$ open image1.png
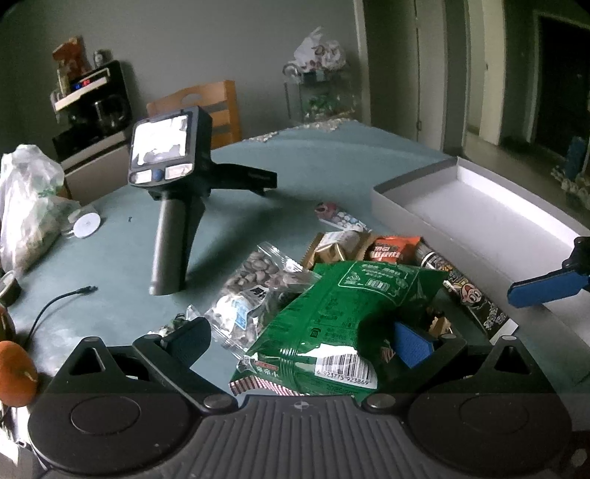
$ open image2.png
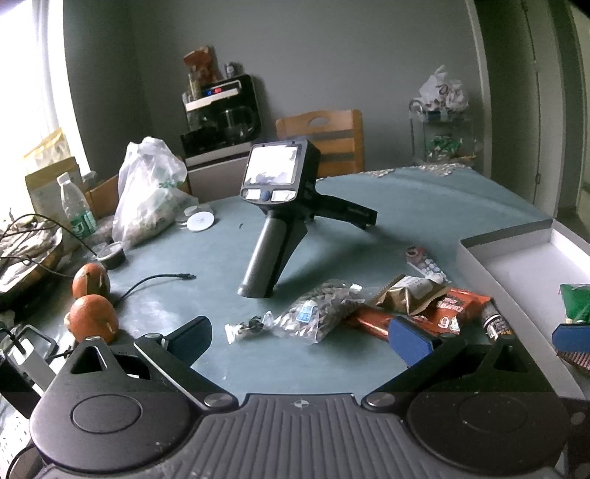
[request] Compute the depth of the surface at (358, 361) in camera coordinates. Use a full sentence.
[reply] The camera is separated from the surface at (358, 361) by 22.2 cm.
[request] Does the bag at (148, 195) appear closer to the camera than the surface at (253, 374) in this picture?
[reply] No
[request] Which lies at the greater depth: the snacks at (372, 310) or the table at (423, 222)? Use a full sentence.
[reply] Ranking the snacks at (372, 310) and the table at (423, 222) by depth, the farther comes out as the table.
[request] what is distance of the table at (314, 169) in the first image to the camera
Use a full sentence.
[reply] In camera coordinates, the table at (314, 169) in the first image has a depth of 44.8 cm.
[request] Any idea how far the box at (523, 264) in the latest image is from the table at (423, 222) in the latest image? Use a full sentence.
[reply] A string stretched from the box at (523, 264) in the latest image to the table at (423, 222) in the latest image would measure 17.9 cm.
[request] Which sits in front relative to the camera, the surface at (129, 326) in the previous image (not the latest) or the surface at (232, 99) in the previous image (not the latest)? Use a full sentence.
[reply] Between the surface at (129, 326) in the previous image (not the latest) and the surface at (232, 99) in the previous image (not the latest), the one more in the foreground is the surface at (129, 326) in the previous image (not the latest).
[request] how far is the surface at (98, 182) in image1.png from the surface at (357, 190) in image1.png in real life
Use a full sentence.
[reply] The surface at (357, 190) in image1.png and the surface at (98, 182) in image1.png sit about 105.2 cm from each other.
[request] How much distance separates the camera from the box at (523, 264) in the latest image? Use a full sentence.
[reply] Along the camera's viewing axis, the box at (523, 264) in the latest image is 26.1 cm out.
